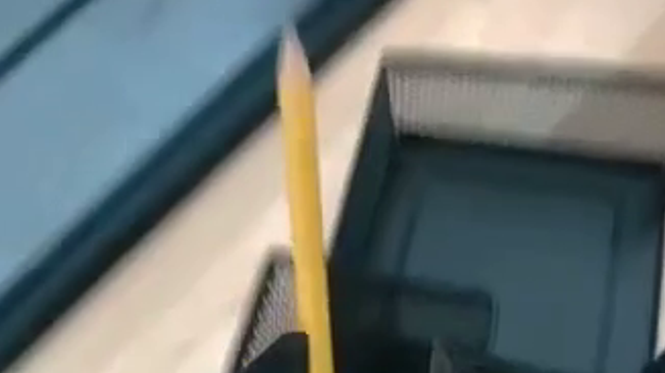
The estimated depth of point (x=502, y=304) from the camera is 23.7 cm.
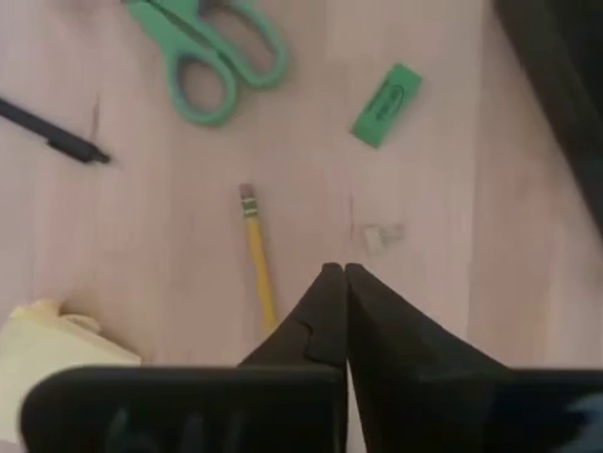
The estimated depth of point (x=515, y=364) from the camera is 25.5 cm.
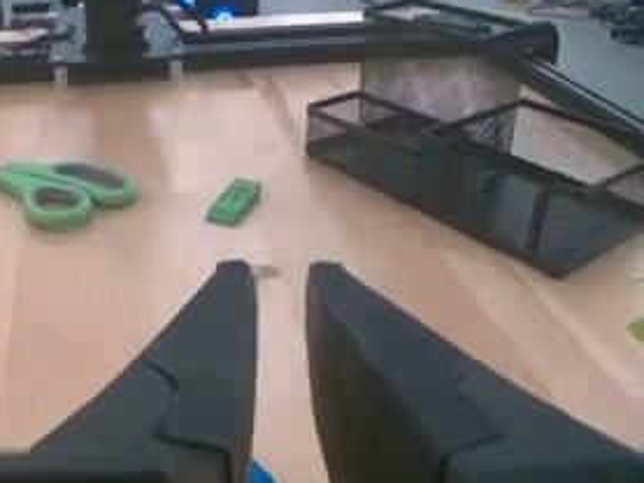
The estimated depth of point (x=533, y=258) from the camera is 44.1 cm.
